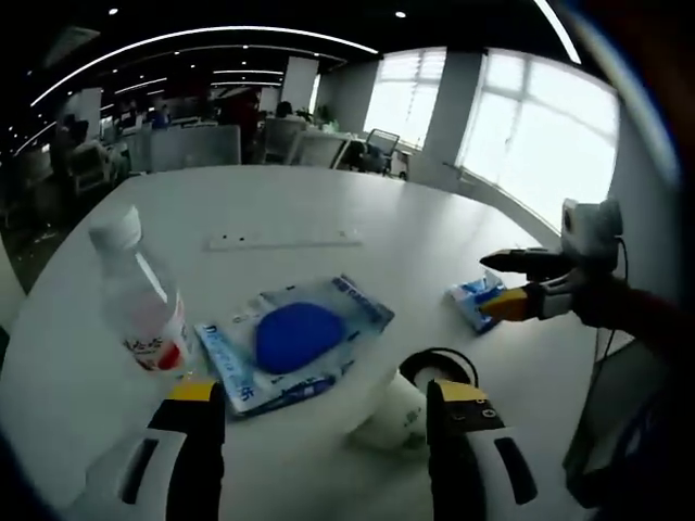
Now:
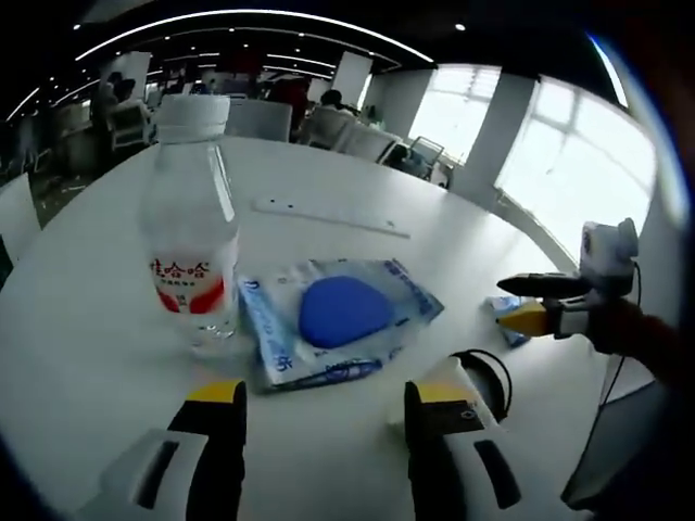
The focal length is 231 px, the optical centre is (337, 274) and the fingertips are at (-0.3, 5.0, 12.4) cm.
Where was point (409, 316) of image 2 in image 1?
[360, 329]
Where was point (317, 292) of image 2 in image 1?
[269, 324]
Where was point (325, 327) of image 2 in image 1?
[279, 355]
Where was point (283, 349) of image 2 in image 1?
[245, 381]
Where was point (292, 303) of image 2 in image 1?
[248, 338]
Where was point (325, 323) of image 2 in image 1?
[279, 352]
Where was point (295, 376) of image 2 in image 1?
[257, 403]
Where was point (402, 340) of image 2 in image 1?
[354, 353]
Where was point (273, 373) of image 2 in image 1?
[237, 403]
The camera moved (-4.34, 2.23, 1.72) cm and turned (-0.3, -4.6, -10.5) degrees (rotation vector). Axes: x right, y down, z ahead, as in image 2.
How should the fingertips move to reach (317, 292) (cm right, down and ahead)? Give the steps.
Same point in image 1: (269, 324)
Lens distortion: too large to triangulate
Depth ≈ 22.8 cm
Right of the camera = (x - centre x) · depth / focal length = (317 - 337) · 22.8 / 231 = -2.0 cm
Down from the camera = (y - centre y) · depth / focal length = (292 - 274) · 22.8 / 231 = 1.8 cm
From the fingertips = (right, down, depth) - fingertips = (-2.0, 1.8, 22.8) - (-0.3, 5.0, 12.4) = (-1.7, -3.2, 10.4) cm
Between the fingers? no
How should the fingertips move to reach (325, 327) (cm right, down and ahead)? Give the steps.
Same point in image 1: (279, 355)
Lens distortion: too large to triangulate
Depth ≈ 20.5 cm
Right of the camera = (x - centre x) · depth / focal length = (325 - 337) · 20.5 / 231 = -1.1 cm
Down from the camera = (y - centre y) · depth / focal length = (327 - 274) · 20.5 / 231 = 4.7 cm
From the fingertips = (right, down, depth) - fingertips = (-1.1, 4.7, 20.5) - (-0.3, 5.0, 12.4) = (-0.8, -0.3, 8.1) cm
Between the fingers? no
